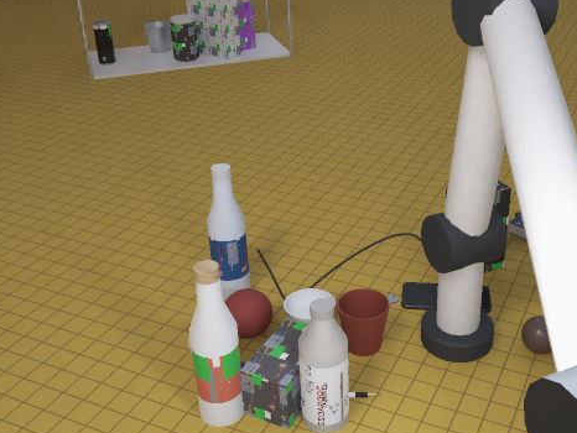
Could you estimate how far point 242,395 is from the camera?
1004 millimetres

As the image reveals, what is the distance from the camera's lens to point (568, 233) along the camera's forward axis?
0.560 m

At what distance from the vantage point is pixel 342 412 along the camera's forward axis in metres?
0.969

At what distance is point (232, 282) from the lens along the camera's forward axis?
48.54 inches

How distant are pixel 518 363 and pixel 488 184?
0.294m

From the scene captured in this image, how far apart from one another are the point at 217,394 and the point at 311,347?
14.8 cm

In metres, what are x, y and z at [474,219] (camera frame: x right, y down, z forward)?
(0.249, 0.004, 0.976)

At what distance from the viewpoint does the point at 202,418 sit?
101.4 cm

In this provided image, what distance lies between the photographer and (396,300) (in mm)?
1218

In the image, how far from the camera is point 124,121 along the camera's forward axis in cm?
199.5

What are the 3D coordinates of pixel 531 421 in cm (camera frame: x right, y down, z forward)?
(16.8, 14.2, 50.6)

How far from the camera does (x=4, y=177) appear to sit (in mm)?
1722

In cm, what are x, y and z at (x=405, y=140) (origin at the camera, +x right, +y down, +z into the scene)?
(28.8, -18.7, 180.3)

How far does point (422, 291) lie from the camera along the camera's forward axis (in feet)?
4.026
